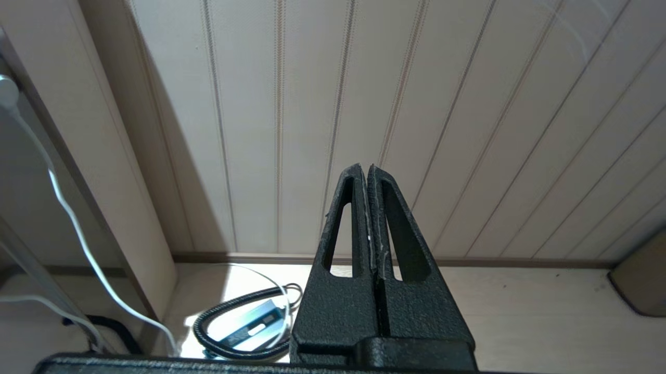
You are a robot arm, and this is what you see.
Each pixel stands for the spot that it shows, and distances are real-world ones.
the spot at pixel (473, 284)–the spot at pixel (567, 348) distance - 245 mm
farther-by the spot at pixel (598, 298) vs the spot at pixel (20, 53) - 477 mm
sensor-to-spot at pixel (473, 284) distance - 920 mm
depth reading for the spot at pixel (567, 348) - 787 mm
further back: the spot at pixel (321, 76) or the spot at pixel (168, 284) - the spot at pixel (168, 284)
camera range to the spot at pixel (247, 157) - 774 mm
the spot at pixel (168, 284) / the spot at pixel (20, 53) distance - 668 mm
